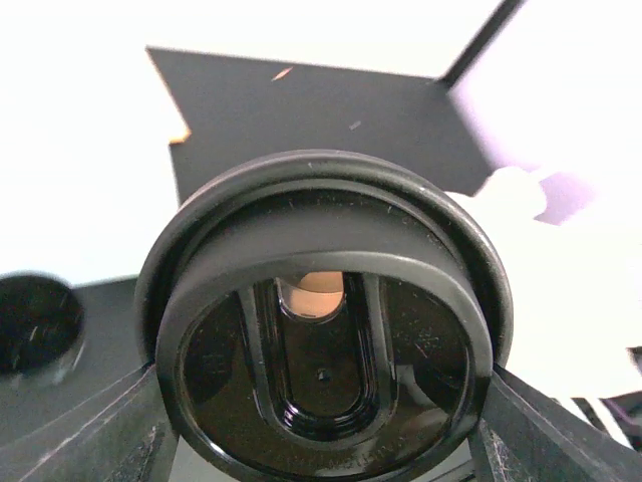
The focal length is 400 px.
Which of these is closer to the viewer: the spot at pixel x=278, y=123 or the spot at pixel x=77, y=255? Answer: the spot at pixel x=77, y=255
How far is the spot at pixel x=455, y=414 from me, looking through this camera? Roughly is fine. Answer: 8 cm
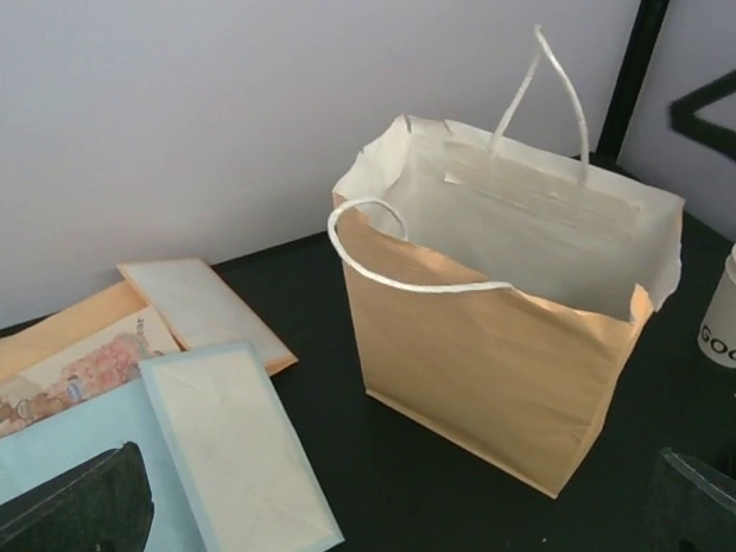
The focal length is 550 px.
Which of these is closer to the viewer: the spot at pixel x=322, y=28 or the spot at pixel x=131, y=20? Answer: the spot at pixel x=131, y=20
How far is the spot at pixel x=721, y=89 from me, looking through this camera? Roughly is fine. Answer: 26 cm
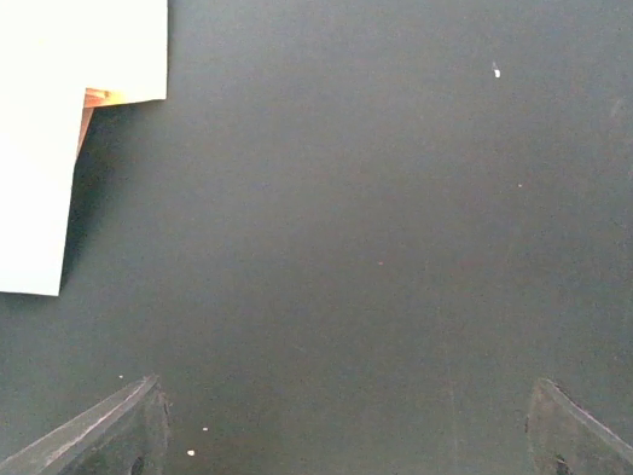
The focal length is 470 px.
Which of these is closer to the viewer: the spot at pixel x=324, y=447 or the spot at pixel x=408, y=167? Answer: the spot at pixel x=324, y=447
How far is the spot at pixel x=9, y=317 from me, looking through this camera? Roughly is fine. Answer: 39 cm
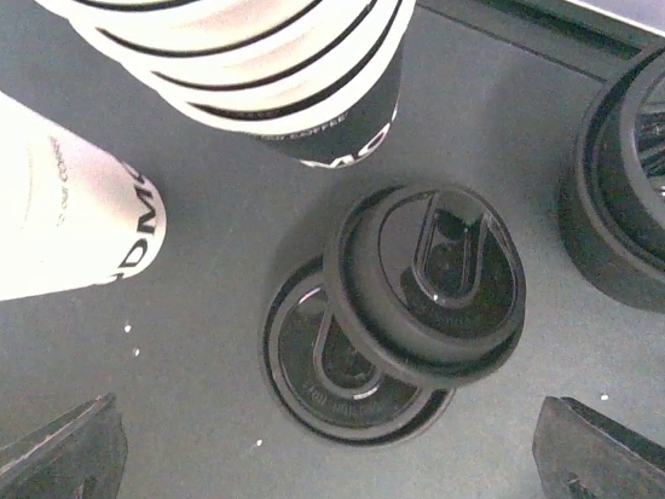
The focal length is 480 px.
Which of these is closer to the viewer: the spot at pixel x=30, y=12 or the spot at pixel x=481, y=134? Answer: the spot at pixel x=481, y=134
How far is the spot at pixel x=139, y=249 from me, looking through this camera? Roughly is fine. Answer: 23 cm
